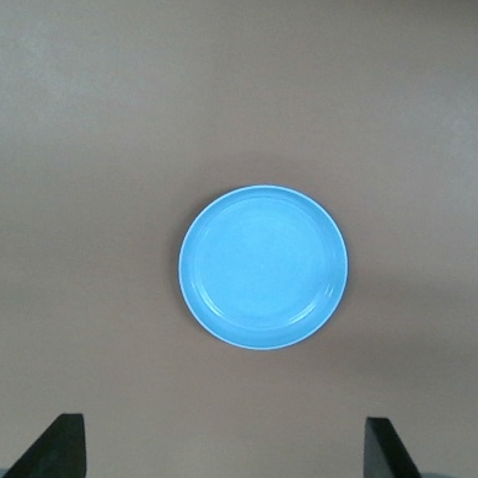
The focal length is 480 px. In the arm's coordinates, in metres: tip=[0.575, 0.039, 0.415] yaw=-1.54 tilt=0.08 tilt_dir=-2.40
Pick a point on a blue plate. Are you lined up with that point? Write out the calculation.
Blue plate: pixel (262, 258)
Going straight down, the gripper lands at: (231, 244)
Error right in the image ≈ 0.036 m
Error up in the image ≈ -0.017 m
Image right, in the arm's axes = (cos(yaw), sin(yaw)) = (cos(-1.54), sin(-1.54)) = (0.031, -1.000)
Image up, in the arm's axes = (-sin(yaw), cos(yaw)) = (1.000, 0.031)
Move = error right × image right + error up × image up = 0.036 × (0.031, -1.000) + (-0.017) × (1.000, 0.031) = (-0.016, -0.037) m
New position = tip + move = (0.575, 0.039) + (-0.016, -0.037) = (0.559, 0.002) m
Distance to move = √((-0.016)² + (-0.037)²) = 0.040 m
Lined up (within 0.02 m)? 0.040 ≥ 0.02, so no
